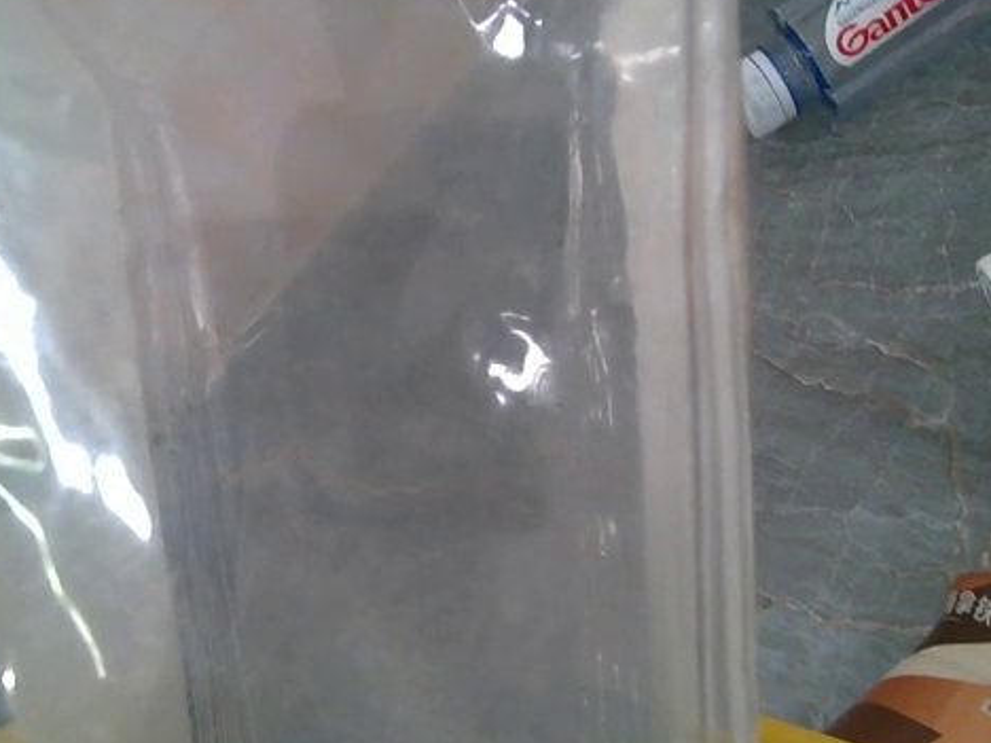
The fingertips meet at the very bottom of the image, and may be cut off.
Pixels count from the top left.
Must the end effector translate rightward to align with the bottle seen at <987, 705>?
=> yes
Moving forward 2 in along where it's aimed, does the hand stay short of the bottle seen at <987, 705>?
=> yes
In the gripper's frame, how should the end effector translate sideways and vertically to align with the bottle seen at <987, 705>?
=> 5.1 in to the right, 2.7 in down
